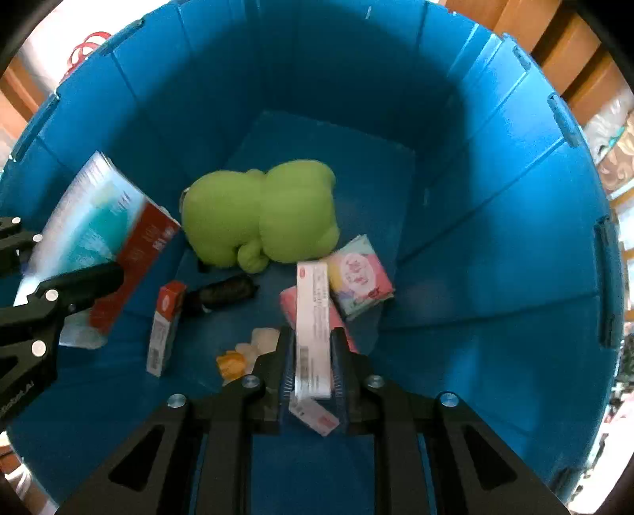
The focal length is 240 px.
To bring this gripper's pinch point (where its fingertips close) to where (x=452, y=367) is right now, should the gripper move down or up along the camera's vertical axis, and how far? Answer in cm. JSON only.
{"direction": "down", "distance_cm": 3.4}

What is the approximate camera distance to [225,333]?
1.030 feet

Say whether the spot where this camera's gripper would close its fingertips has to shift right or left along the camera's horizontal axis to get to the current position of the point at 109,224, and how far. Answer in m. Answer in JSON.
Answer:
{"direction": "left", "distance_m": 0.106}

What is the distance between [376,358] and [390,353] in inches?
1.37

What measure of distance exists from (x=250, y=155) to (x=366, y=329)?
1.091ft

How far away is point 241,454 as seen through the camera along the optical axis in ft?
0.150

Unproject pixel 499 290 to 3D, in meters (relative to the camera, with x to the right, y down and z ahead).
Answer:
(0.123, 0.013, 0.125)

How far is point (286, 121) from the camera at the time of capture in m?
0.396

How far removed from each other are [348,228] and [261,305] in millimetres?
165

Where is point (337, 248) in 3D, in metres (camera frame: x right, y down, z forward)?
(0.035, -0.029, 0.342)

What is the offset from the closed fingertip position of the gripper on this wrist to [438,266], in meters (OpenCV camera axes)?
(0.124, -0.040, 0.092)

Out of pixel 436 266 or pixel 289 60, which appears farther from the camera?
pixel 289 60

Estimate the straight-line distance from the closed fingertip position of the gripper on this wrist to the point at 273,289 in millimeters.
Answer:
206

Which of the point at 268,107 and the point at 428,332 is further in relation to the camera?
the point at 268,107

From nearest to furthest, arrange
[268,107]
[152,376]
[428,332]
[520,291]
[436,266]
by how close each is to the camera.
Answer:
[520,291] < [428,332] < [436,266] < [152,376] < [268,107]

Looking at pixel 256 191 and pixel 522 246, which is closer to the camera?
pixel 522 246

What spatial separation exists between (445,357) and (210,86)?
1.337ft

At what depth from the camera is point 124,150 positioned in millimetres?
170

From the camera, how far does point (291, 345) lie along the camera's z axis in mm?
103

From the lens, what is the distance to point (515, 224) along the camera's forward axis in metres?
0.121

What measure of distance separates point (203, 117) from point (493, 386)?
40.9 centimetres

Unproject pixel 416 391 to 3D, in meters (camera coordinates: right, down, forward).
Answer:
(0.089, 0.104, 0.178)

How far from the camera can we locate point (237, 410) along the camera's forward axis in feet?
0.200

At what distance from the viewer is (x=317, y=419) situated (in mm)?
264

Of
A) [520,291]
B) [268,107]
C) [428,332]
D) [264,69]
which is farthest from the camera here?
[268,107]

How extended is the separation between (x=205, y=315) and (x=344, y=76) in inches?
16.46

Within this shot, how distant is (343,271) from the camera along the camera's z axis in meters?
0.288
